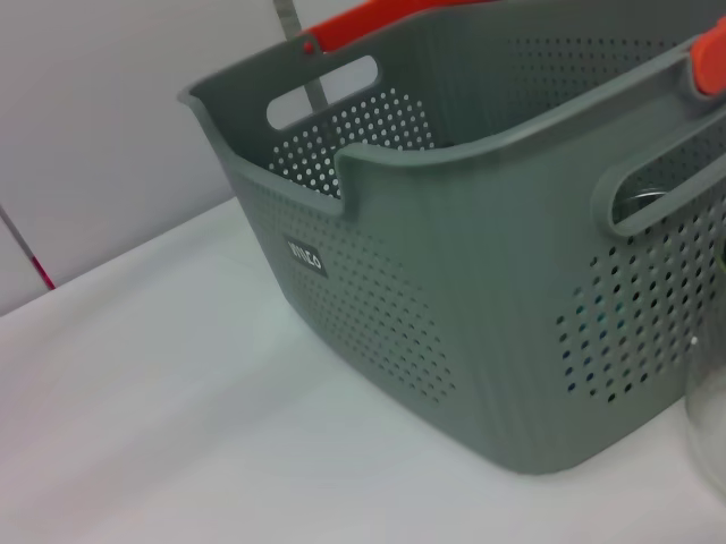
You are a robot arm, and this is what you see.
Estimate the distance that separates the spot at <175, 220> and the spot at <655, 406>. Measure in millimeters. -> 652
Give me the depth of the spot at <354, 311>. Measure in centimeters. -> 40.6
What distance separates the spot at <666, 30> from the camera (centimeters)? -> 42.6
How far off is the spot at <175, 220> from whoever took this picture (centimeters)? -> 86.5
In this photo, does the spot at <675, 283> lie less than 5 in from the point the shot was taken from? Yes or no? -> no
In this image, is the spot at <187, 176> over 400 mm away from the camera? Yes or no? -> yes
